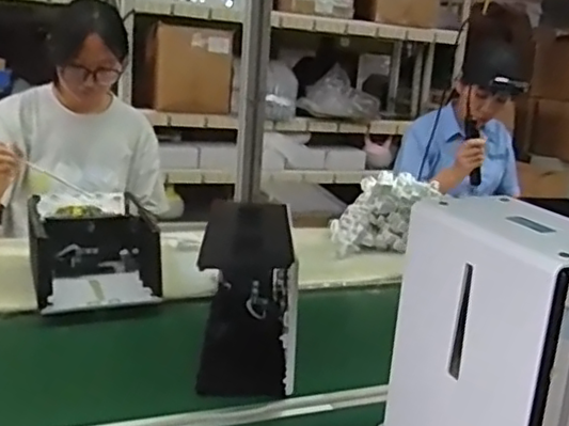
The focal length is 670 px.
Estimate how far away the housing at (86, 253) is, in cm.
130.2
